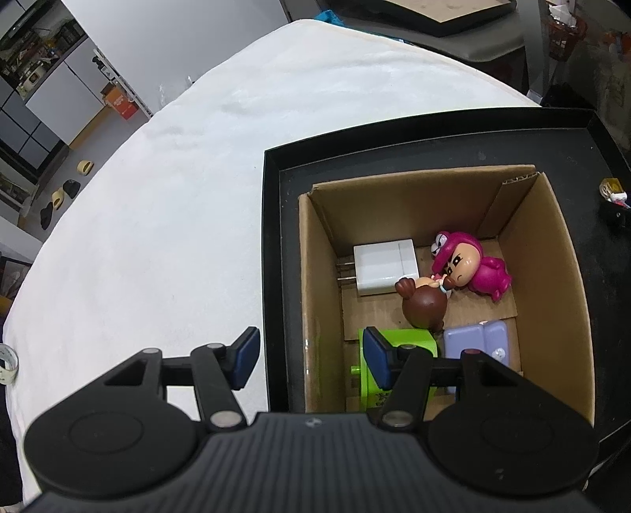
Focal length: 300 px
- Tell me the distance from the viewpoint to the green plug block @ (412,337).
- Approx. 16.8cm.
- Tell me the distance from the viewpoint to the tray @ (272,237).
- Approx. 25.5cm.
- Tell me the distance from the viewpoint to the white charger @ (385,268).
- Approx. 20.2cm.
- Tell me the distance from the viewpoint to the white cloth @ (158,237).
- Approx. 32.9cm.
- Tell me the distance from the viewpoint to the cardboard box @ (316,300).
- Approx. 15.0cm.
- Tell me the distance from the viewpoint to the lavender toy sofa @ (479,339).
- Approx. 14.9cm.
